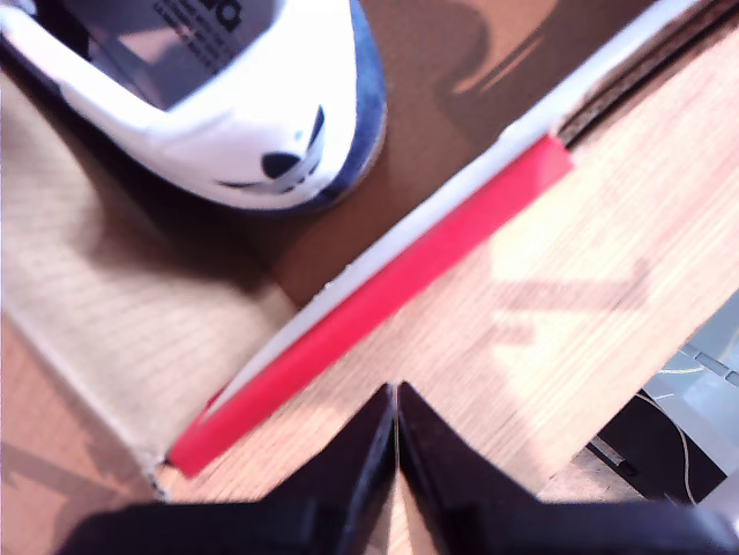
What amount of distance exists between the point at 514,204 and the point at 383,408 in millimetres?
52

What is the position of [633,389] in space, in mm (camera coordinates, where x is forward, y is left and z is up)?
(202, -96, -39)

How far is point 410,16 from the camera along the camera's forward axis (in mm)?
182

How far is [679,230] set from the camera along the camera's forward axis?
0.19m

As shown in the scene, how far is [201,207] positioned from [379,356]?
88mm

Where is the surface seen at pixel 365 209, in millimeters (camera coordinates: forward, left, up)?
(197, 6, 30)

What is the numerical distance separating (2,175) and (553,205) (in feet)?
0.54

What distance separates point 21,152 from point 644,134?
190 mm

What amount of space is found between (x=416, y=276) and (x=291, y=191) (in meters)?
0.04

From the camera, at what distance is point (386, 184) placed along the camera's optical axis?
0.639ft

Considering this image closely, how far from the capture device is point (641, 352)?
0.20m

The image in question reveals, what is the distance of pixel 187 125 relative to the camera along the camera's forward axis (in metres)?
0.10

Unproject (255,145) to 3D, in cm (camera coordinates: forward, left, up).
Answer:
(10.8, 2.6, 2.9)

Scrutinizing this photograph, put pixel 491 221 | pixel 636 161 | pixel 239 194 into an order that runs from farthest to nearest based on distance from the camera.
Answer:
1. pixel 636 161
2. pixel 239 194
3. pixel 491 221

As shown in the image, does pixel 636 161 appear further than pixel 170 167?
Yes

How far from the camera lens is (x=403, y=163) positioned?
0.19 metres

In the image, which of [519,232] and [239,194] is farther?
[519,232]

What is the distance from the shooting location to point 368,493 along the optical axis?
86mm

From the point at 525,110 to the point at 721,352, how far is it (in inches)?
16.91

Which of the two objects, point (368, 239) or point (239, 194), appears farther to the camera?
point (368, 239)

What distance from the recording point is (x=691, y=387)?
0.52 m

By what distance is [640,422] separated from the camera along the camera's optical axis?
86.0cm

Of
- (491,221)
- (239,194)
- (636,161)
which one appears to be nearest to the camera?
(491,221)
